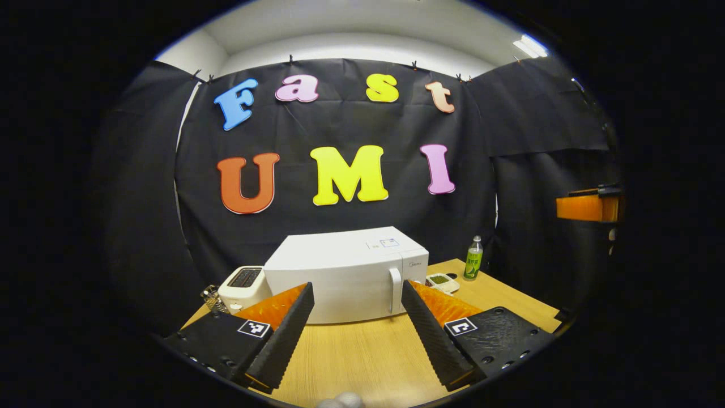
What's the distance to the point at (400, 255) from the camera position, in cm? Use a full sentence.

The point at (400, 255) appears at a camera distance of 39.9cm.

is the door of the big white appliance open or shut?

the door of the white appliance is shut.

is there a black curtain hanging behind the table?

yes, there is

In this picture, how far from the camera is the white box-shaped microwave oven at (345, 274), in cm? Use a full sentence.

The photo places the white box-shaped microwave oven at (345, 274) at a depth of 37.6cm.

What distance separates the point at (416, 193) from the camera, in cm? Use a full sentence.

The range from the camera to the point at (416, 193) is 83.6cm.

closer one? the green plastic bottle at (472, 258) / the spot at (242, 282)
Use a full sentence.

Comparing the green plastic bottle at (472, 258) with the spot at (242, 282), the nearer to the camera is the spot at (242, 282).

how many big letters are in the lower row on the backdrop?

three letters

